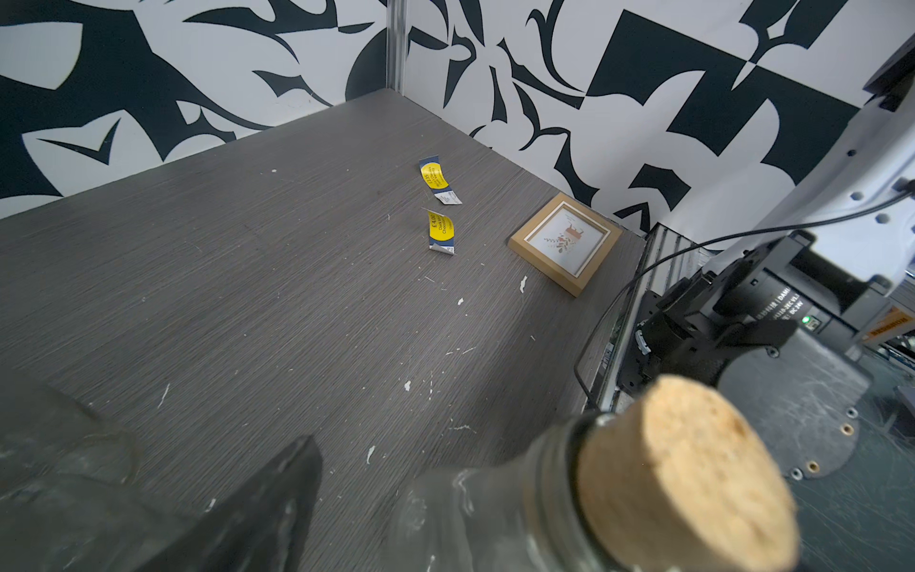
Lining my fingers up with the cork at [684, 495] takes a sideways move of 0.049 meters right.
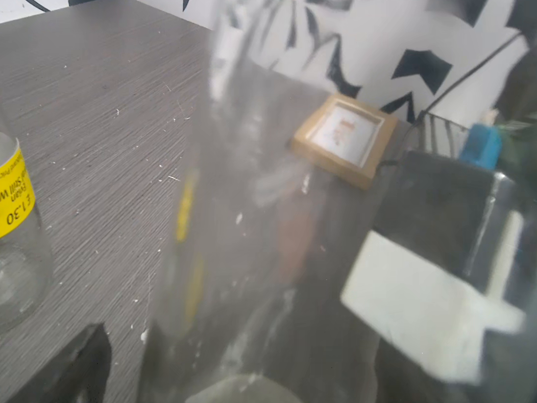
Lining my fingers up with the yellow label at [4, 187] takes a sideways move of 0.123 meters left.
